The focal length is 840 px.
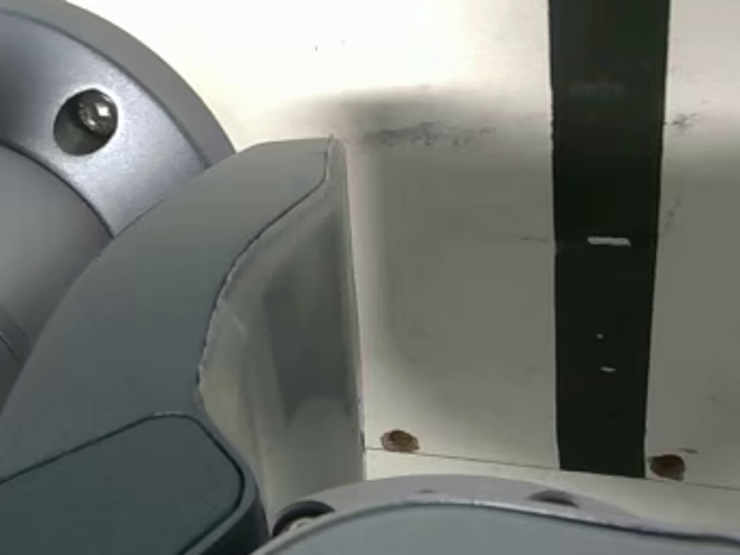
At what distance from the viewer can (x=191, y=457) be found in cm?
7.1

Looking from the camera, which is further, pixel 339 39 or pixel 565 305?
pixel 565 305

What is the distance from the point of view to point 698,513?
0.688 feet

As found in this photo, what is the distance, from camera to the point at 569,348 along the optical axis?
0.19 metres

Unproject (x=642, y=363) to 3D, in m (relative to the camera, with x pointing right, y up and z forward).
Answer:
(0.059, -0.018, 0.186)

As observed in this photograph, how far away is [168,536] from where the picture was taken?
6.6 cm

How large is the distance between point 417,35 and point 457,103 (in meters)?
0.01

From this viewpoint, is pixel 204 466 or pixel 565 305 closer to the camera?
pixel 204 466

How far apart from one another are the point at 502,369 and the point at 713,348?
4.5 cm

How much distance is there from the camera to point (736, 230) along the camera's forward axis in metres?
0.16

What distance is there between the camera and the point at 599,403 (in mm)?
196

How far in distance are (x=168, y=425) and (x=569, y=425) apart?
14.5cm

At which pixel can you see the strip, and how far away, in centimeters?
[610, 138], 15.6 centimeters

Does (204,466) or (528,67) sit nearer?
(204,466)

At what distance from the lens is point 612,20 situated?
0.469 ft

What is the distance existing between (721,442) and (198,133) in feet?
0.44

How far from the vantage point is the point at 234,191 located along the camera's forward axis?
0.10 m

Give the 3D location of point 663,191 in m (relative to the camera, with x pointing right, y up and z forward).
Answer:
(0.055, 0.016, 0.160)
